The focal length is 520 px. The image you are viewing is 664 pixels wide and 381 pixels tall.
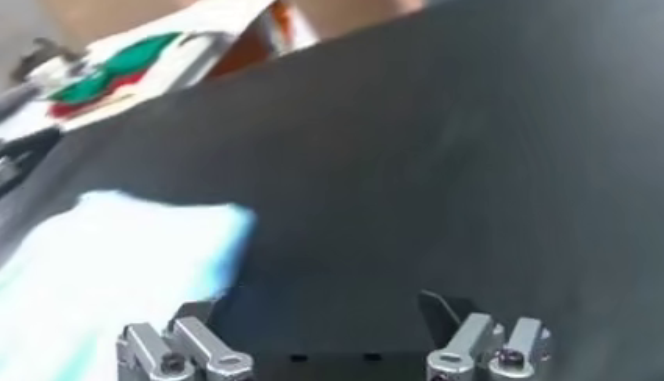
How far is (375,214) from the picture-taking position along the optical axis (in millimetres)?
352

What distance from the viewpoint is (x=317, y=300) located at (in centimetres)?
30.8

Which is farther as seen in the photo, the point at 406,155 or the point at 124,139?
the point at 124,139

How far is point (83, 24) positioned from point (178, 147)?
1.969 metres

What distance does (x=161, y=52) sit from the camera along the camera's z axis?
1026 mm

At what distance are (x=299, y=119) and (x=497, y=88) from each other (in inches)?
7.67

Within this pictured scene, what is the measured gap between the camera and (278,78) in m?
0.634

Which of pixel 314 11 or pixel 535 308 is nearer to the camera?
pixel 535 308

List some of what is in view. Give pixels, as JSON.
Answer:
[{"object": "shirt", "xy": [96, 302]}]

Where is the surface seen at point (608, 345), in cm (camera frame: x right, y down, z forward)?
(11.4, 6.4, 22.0)

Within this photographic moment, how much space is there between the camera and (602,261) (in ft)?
0.835

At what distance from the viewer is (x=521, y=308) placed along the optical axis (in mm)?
251

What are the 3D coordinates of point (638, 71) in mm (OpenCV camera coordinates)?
(210, -82, 364)

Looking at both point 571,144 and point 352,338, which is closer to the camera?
point 352,338

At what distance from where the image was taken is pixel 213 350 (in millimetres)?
165

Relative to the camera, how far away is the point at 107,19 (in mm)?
2201

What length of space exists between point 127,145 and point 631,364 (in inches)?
24.22

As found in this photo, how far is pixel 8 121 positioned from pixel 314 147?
40.22 inches
